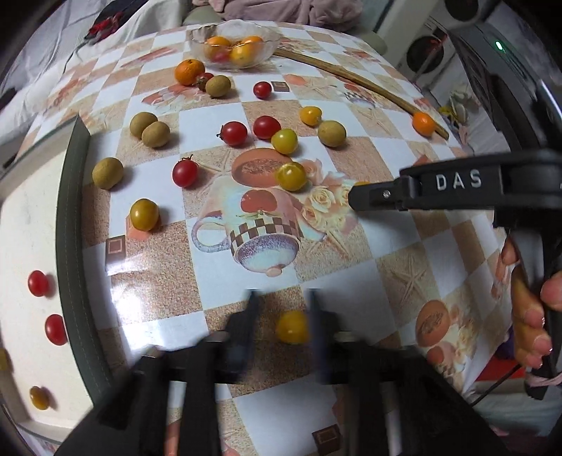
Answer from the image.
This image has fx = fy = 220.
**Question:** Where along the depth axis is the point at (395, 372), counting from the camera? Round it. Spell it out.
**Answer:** six centimetres

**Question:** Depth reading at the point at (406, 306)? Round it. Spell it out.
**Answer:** fifteen centimetres

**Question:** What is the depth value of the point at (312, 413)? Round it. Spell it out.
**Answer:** eleven centimetres

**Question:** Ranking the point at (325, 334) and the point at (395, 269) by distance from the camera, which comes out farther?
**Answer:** the point at (395, 269)

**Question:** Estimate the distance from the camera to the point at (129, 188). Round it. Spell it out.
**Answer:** fourteen centimetres

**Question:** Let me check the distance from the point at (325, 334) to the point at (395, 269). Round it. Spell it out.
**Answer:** eleven centimetres

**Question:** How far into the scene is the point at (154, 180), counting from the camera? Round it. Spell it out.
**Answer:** fifteen centimetres

